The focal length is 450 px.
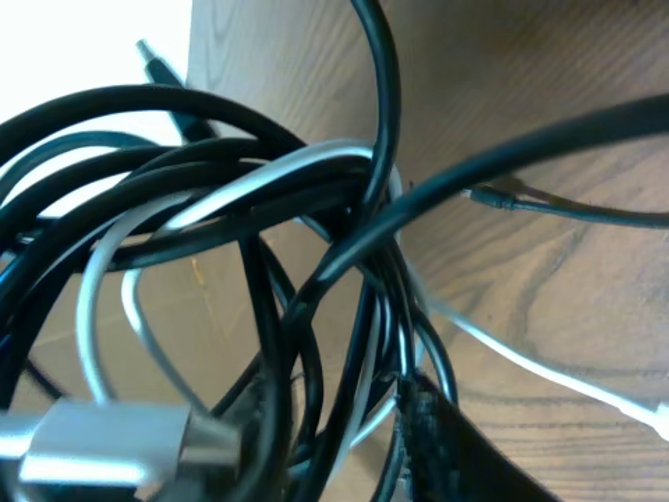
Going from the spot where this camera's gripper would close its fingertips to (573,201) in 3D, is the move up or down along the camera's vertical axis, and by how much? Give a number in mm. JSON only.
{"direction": "up", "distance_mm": 58}

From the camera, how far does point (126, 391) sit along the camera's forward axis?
901 mm

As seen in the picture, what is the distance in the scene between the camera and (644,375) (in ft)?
0.692

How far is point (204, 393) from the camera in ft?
3.110

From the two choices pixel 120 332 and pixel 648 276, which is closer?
pixel 648 276

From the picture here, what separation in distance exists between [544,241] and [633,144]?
65mm

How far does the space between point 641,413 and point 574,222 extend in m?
0.095

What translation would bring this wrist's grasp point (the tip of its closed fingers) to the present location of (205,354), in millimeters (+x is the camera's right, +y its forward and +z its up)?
(-279, 885, -192)

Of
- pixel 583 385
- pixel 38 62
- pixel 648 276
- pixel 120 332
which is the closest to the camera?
pixel 648 276

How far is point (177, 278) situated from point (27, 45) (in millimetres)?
569

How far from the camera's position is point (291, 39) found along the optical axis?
40.0 cm

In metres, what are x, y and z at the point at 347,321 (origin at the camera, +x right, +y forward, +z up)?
(0.013, 0.459, -0.071)

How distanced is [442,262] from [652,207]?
137mm

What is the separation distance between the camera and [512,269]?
0.853 feet

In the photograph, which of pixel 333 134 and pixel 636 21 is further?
pixel 333 134

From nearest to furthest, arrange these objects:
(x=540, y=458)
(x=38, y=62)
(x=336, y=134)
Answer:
(x=540, y=458), (x=336, y=134), (x=38, y=62)

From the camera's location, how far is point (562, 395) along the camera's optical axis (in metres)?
0.254

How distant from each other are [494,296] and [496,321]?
1.6 centimetres

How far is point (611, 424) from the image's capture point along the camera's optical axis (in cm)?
23.3

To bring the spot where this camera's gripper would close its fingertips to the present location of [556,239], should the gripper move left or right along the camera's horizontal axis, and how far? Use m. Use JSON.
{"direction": "right", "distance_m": 0.115}

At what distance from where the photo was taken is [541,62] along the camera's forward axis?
0.211 m

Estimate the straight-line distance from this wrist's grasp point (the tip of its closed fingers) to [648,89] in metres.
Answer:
0.179

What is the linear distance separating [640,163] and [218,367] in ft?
3.017

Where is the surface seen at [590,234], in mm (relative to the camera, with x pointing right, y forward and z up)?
(120, 215, 8)

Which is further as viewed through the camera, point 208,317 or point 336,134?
point 208,317

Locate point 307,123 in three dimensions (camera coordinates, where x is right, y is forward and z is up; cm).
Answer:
(-2.5, 42.0, 11.9)

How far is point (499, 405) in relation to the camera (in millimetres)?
299
